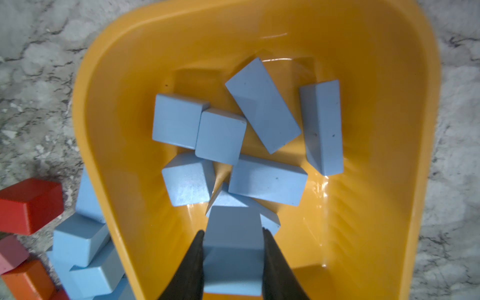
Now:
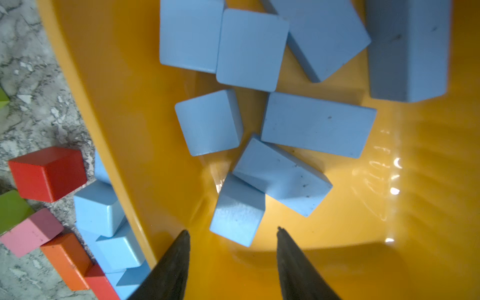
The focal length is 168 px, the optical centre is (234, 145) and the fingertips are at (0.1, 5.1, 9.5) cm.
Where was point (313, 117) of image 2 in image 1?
[265, 178]
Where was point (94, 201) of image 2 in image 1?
[74, 235]
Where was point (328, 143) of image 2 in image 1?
[276, 195]
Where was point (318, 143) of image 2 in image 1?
[269, 195]
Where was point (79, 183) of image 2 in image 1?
[56, 214]
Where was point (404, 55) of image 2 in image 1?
[319, 147]
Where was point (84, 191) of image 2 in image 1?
[64, 224]
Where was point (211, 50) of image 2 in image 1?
[192, 135]
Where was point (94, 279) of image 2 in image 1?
out of view
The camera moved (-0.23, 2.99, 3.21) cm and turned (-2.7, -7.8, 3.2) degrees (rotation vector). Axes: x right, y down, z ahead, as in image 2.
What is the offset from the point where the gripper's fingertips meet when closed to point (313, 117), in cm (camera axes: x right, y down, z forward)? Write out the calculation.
In image 1: (265, 178)
Lens distortion: small, but non-square pixels can throw off triangulation
Depth ≈ 9.6 cm
Right of the camera = (x − centre x) × depth / focal length = (313 − 234) × 9.6 / 168 = 4.5 cm
Down from the camera = (y − centre y) × depth / focal length = (117 − 145) × 9.6 / 168 = -1.6 cm
Offset = (right, down, depth) − fingertips = (4.5, -1.6, 9.6) − (0.1, 5.1, 9.5) = (4.4, -6.7, 0.1) cm
Between the fingers? no
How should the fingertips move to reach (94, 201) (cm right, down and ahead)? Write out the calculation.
In image 1: (74, 235)
Lens distortion: small
Without the rotation = (74, 235) rotated by (2.7, 7.8, -3.2) degrees = (120, 223)
Disparity in x = 120 − 94 = 26 px
Pixels from centre = 120 − 234 = -114 px
Depth = (focal length × move right − pixels from centre × move ahead) / disparity = (168 × (-0.23) − (-114) × 3.21) / 26 = (-38.64 − (-365.94)) / 26 = 327.3 / 26 = 12.6 cm
Right of the camera ≈ -10.5 cm
Down from the camera ≈ 3.9 cm
Offset = (right, down, depth) − fingertips = (-10.5, 3.9, 12.6) − (0.1, 5.1, 9.5) = (-10.6, -1.2, 3.1) cm
Between the fingers? no
